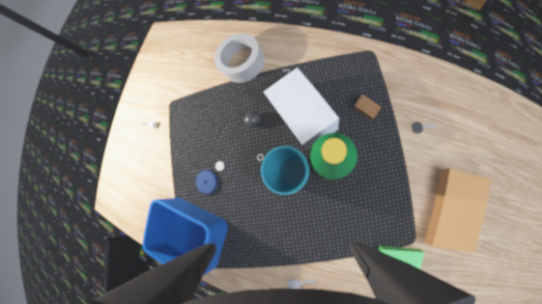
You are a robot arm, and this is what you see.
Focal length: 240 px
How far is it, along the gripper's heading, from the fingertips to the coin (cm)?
The gripper's remaining advance to be level with the coin is 37.7 cm.
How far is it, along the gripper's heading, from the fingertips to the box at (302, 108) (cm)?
The gripper's remaining advance to be level with the box at (302, 108) is 27.9 cm.
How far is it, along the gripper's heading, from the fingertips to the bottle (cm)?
The gripper's remaining advance to be level with the bottle is 15.6 cm.
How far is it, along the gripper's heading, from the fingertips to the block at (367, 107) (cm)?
The gripper's remaining advance to be level with the block at (367, 107) is 31.7 cm.
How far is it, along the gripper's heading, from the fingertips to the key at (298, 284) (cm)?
The gripper's remaining advance to be level with the key at (298, 284) is 28.9 cm.
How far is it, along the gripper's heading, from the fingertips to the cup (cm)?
The gripper's remaining advance to be level with the cup is 34.4 cm.
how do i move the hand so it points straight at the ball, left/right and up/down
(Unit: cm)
The end effector points straight at the ball after shifting 5.9 cm left and 9.1 cm up.
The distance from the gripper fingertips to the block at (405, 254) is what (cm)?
The separation between the fingertips and the block at (405, 254) measures 36.7 cm.
